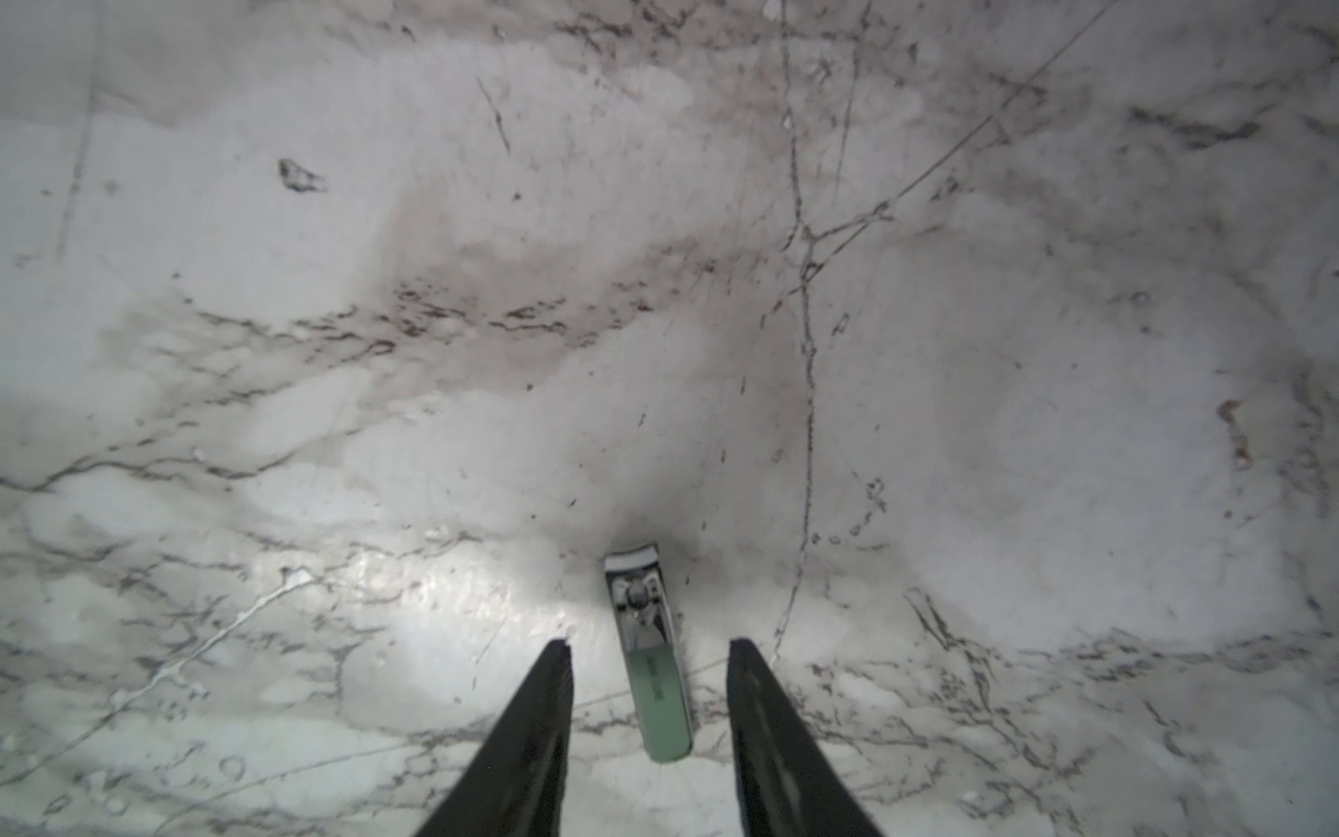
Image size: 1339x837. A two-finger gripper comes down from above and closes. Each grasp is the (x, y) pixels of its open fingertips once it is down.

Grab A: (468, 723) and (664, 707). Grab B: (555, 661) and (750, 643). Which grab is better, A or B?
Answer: B

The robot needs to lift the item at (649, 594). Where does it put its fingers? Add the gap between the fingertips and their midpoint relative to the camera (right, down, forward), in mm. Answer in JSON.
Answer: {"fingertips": [[582, 679], [724, 644]], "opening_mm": 35, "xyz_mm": [0, 58, 114]}

